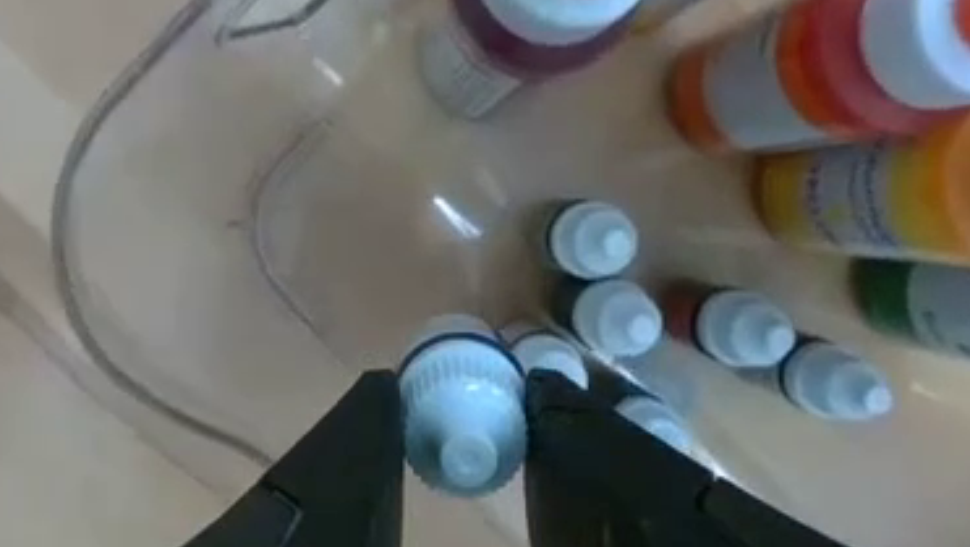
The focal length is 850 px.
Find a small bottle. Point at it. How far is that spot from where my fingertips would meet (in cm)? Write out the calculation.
Where the fingertips would meet: at (477, 421), depth ≈ 10.9 cm
Small bottle: at (728, 320), depth ≈ 19.9 cm
Ahead = object depth − fingertip depth = 19.9 − 10.9 = 9.0 cm
Right of the fingertips ≈ 6.8 cm
Down from the fingertips ≈ -0.8 cm
Total distance = √(ahead² + right² + down²) = √(9.0² + 6.8² + (-0.8)²) = 11.3 cm
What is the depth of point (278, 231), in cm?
22.8
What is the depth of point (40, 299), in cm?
22.6
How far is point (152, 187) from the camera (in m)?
0.226
